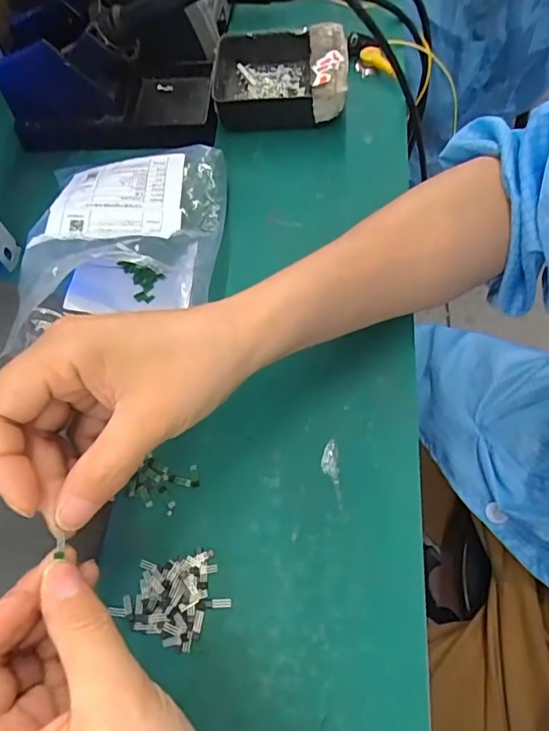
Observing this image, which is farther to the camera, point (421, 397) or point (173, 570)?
point (421, 397)

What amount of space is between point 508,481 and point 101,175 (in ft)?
1.358

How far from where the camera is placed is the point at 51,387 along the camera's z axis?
186mm

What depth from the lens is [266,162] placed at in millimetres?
355

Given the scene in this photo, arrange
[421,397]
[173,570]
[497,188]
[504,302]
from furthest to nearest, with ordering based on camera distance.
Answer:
[421,397]
[504,302]
[497,188]
[173,570]

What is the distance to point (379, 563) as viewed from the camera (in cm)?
24.9

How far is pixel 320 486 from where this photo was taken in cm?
26.7

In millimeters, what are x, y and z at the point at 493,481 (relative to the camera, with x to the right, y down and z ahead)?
(200, 106, 452)

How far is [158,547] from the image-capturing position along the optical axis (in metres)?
0.259

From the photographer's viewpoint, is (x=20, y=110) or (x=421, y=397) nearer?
(x=20, y=110)

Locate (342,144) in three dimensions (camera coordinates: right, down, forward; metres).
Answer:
(0.050, -0.163, 0.365)

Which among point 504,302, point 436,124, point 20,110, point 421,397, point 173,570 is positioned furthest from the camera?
point 436,124

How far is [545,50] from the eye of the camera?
0.673 m

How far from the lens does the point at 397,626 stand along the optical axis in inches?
9.36

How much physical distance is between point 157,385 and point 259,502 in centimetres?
10.4

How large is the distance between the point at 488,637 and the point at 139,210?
455 mm

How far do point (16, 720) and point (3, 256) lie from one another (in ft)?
0.894

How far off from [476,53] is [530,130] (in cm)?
51.6

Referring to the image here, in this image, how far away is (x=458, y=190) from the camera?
277 millimetres

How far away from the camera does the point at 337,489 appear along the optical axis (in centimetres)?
26.5

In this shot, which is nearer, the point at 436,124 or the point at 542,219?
the point at 542,219

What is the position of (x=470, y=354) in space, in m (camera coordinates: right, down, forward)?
(0.211, -0.011, 0.533)

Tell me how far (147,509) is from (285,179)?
239mm
